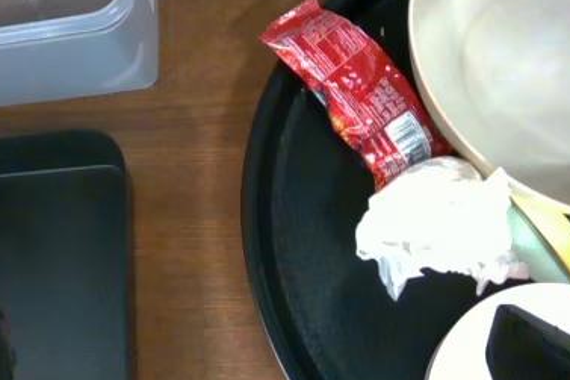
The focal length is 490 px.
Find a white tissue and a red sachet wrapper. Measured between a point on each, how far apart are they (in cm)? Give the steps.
White tissue: at (431, 226), depth: about 24.7 cm
Red sachet wrapper: at (321, 44), depth: about 27.7 cm
Gap in the image plane: about 11.1 cm
Depth gap = 27.7 - 24.7 = 3.0 cm
Distance = sqrt(gap in the image plane^2 + depth gap^2) = sqrt(11.1^2 + 3.0^2) = 11.5 cm
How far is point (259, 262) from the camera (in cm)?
26.0
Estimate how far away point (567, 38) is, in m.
0.303
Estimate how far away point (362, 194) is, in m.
0.284
